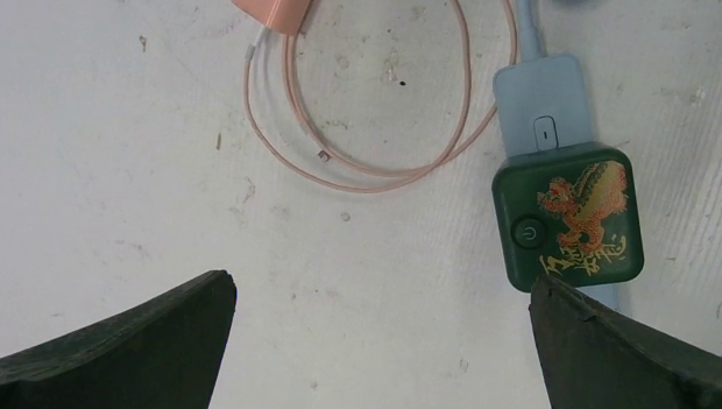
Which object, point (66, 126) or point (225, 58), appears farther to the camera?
point (66, 126)

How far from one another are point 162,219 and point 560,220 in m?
0.314

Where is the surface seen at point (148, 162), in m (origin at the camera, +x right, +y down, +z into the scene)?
(-0.163, -0.032, 0.402)

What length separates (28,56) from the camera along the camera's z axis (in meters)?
0.431

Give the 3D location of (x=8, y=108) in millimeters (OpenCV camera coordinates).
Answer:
(-300, -81, 453)

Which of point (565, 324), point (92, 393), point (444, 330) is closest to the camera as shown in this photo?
point (92, 393)

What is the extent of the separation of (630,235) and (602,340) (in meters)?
0.124

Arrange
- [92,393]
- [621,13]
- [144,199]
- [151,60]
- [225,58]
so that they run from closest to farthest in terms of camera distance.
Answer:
[92,393]
[621,13]
[225,58]
[151,60]
[144,199]

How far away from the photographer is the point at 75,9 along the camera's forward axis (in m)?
0.402

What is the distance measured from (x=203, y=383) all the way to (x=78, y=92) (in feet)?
1.205

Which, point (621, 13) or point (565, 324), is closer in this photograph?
point (565, 324)

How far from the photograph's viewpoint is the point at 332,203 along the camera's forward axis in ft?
1.131

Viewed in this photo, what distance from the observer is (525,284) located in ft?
0.702

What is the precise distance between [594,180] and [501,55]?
0.376ft

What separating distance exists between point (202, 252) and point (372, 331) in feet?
0.487

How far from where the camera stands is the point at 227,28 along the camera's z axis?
1.153ft

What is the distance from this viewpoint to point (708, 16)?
23.9cm

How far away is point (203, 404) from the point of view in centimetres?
12.9

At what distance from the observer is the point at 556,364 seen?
0.395 ft

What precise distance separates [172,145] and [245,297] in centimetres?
12.7

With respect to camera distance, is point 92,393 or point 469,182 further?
point 469,182

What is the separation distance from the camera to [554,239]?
0.678 ft

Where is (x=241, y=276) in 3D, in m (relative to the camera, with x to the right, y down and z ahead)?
(-0.090, 0.055, 0.388)
